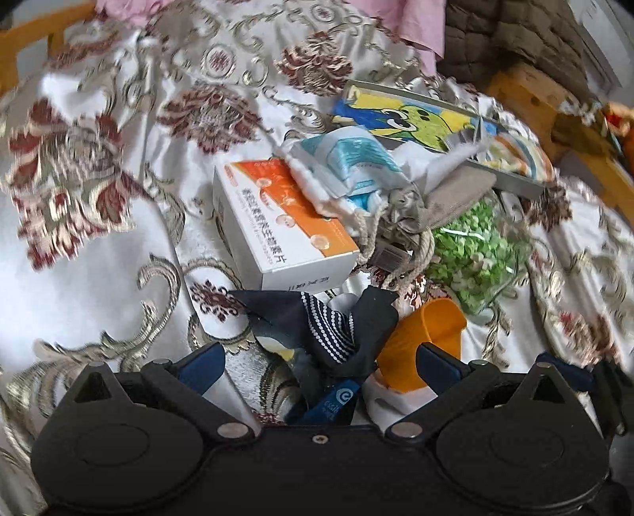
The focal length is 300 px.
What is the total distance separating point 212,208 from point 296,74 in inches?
16.16

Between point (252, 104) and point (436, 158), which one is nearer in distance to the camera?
point (436, 158)

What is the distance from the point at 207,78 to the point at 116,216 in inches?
14.62

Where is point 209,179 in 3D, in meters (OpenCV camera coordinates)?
(-0.109, -0.091, 0.264)

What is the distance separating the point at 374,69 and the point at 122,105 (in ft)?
1.691

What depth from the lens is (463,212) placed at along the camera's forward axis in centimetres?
24.3

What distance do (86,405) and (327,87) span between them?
62.8 cm

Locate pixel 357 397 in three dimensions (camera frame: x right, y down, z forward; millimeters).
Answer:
(22, 74, 165)

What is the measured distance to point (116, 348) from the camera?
0.131 m

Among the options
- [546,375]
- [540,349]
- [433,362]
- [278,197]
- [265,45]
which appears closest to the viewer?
[546,375]

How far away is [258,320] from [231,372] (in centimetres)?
3.7

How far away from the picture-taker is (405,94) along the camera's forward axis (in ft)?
1.685

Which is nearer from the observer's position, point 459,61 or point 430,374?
point 430,374

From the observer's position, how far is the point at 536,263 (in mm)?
300

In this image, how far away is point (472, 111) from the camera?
21.02 inches

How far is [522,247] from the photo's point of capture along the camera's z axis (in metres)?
0.267

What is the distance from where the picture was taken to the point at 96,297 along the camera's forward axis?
0.447 ft

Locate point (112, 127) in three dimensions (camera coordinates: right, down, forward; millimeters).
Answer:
(-203, -142, 209)

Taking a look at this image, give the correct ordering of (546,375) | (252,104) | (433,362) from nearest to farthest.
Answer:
(546,375) < (433,362) < (252,104)

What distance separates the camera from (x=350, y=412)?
6.24 inches

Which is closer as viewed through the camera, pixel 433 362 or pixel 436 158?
pixel 433 362

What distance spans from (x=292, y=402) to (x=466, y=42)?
91.4 centimetres

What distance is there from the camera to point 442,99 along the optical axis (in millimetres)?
622
